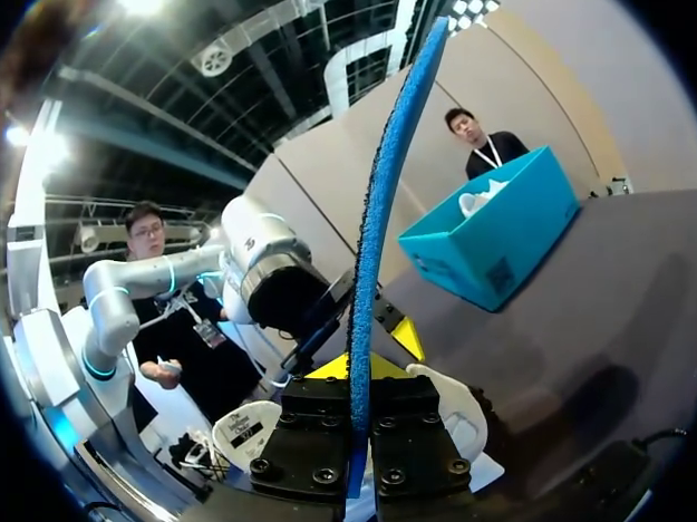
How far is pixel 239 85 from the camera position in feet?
10.65

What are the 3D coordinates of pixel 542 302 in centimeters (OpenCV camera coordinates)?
(25.2, 5.3, 22.6)

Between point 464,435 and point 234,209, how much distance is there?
1.348 feet

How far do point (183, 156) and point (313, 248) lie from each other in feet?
14.84

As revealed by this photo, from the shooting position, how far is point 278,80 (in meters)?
3.71

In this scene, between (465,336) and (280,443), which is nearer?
(280,443)

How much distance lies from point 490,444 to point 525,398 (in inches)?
2.19

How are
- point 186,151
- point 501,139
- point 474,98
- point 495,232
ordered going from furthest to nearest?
point 186,151 → point 474,98 → point 501,139 → point 495,232

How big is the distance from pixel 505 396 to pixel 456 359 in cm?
11.0

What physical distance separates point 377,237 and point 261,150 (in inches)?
254.91

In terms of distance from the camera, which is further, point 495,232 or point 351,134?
point 351,134

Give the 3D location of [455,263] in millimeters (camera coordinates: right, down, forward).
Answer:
(159, 4, 326)

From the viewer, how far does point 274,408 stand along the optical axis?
0.537 feet

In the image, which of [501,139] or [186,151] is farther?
[186,151]

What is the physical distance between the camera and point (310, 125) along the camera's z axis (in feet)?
17.74

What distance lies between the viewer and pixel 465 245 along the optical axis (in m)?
0.29

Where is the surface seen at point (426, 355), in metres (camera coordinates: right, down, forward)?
(0.123, 0.150, 0.337)

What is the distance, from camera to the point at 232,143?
4.61 m

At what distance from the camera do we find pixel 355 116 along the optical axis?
5.455ft

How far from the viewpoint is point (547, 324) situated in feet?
0.64

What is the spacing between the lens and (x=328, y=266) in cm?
174.1

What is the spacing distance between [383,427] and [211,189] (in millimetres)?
6708

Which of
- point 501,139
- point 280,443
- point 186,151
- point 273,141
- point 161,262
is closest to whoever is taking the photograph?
point 280,443
